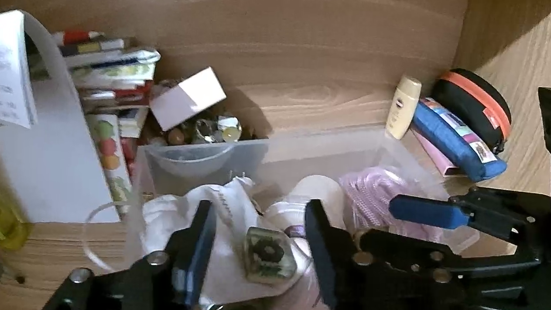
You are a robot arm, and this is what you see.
- Compare the white box at (x=187, y=97) with the white cloth bag at (x=178, y=211): which one is closer to the camera? Tell me briefly.
- Looks like the white cloth bag.
- What's the grasp width for the white box at (x=187, y=97)? Tell me briefly.
- I'd estimate 3.5 cm.
- i need the depth for the black-orange case at (x=475, y=101)
Tell me briefly.
- Roughly 30.7 cm.
- How far from the white cloth bag at (x=178, y=211) is the white box at (x=187, y=97)? Tell me briefly.
- Around 12.7 cm.
